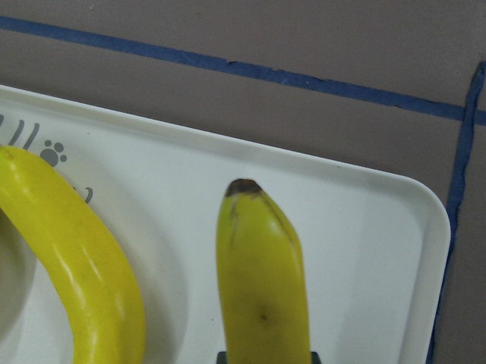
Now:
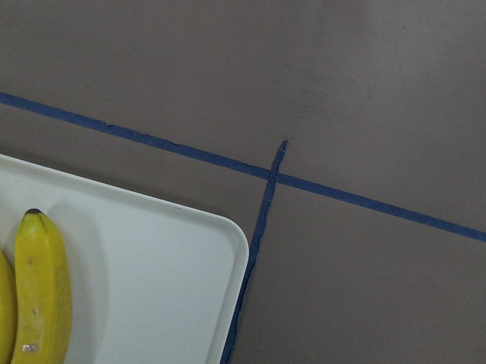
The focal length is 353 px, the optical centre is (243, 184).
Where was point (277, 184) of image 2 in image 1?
[477, 127]
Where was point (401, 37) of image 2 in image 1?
out of view
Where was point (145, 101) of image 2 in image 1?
[275, 26]
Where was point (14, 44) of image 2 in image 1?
out of view
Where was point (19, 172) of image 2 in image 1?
[123, 132]
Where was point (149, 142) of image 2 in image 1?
[285, 81]
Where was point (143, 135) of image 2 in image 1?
[277, 71]
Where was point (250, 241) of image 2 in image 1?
[442, 213]
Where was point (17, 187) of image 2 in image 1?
[123, 152]
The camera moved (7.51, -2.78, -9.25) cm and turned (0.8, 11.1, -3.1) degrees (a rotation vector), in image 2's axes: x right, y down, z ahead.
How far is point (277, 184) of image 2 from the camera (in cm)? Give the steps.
Match in image 1: (477, 127)
Lens distortion: small
Corrected for the turn = (477, 127) rotated by (-0.8, -11.1, 3.1) degrees = (391, 147)
Parallax in x = 391 - 277 = 114 px
Pixels from centre = 391 - 243 = 148 px
Depth = (focal length * move right - pixels from centre * move ahead) / parallax = (353 * 7.51 - 148 * (-9.25)) / 114 = (2651.03 - (-1369)) / 114 = 4020.03 / 114 = 35.3 cm
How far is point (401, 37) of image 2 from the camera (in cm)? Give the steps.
Match in image 1: out of view, so can't triangulate
Depth by eye ≈ 39.0 cm
